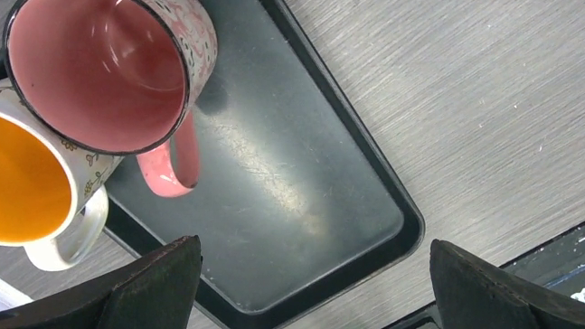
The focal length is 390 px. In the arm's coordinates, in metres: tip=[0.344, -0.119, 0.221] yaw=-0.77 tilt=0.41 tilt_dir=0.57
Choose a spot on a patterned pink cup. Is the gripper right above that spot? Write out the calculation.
Patterned pink cup: pixel (109, 62)
Going straight down, the gripper lands at: (293, 107)
Offset right in the image ≈ -0.138 m
Offset up in the image ≈ 0.040 m
Image right, in the arm's axes = (cos(yaw), sin(yaw)) = (cos(-0.77), sin(-0.77)) = (0.718, -0.696)
Image up, in the arm's axes = (-sin(yaw), cos(yaw)) = (0.696, 0.718)
Move = offset right · image right + offset up · image up = -0.138 · (0.718, -0.696) + 0.040 · (0.696, 0.718) = (-0.071, 0.125) m
Target = tip + move = (0.344, -0.119) + (-0.071, 0.125) = (0.273, 0.006) m
Distance to move = √((-0.071)² + 0.125²) = 0.144 m
Lined up (within 0.02 m)? 0.144 ≥ 0.02, so no
